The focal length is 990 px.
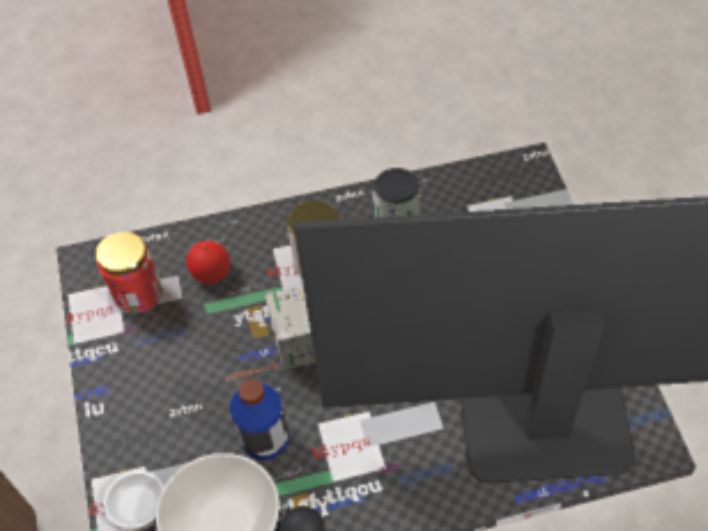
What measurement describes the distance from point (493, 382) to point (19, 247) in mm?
1787

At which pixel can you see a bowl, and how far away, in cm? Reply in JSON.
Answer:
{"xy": [132, 499], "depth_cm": 127.8}

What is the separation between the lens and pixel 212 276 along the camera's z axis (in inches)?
56.92

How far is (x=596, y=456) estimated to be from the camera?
1275 mm

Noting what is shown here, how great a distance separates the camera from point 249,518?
1.255m

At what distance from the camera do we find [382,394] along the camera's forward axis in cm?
122.6

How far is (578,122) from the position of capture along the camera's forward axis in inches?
111.19

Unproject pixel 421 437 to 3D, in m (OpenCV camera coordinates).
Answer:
(0.090, 0.231, 1.314)

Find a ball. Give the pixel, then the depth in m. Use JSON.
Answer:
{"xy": [302, 529], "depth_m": 1.190}

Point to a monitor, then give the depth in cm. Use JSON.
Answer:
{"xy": [555, 304], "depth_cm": 108.2}

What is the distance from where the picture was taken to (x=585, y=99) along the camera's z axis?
9.432ft

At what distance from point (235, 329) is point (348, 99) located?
1.595 metres

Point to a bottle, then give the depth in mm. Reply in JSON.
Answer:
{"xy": [258, 419], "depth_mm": 1229}

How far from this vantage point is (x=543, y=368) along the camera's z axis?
1.151 m

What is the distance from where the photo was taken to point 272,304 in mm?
1360

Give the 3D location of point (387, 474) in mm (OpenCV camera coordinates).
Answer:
(43, 274, 1285)

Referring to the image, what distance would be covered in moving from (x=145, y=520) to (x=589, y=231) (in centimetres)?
67.2
